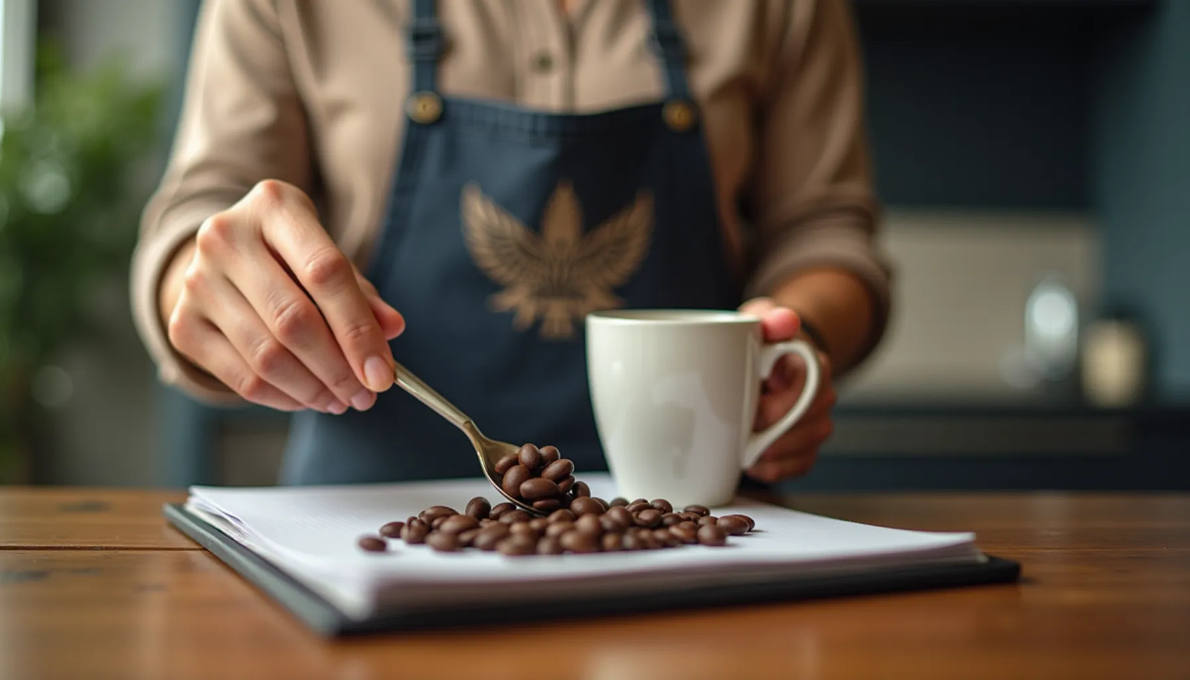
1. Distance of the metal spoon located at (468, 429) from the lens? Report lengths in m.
0.779 m.
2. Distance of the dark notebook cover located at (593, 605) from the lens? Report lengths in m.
0.601 m.
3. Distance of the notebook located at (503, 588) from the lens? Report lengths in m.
0.596 m.
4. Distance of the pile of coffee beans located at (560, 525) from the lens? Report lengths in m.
0.651 m.
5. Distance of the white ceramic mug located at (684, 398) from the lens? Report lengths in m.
0.770 m.
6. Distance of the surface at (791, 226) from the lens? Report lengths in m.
1.063 m.
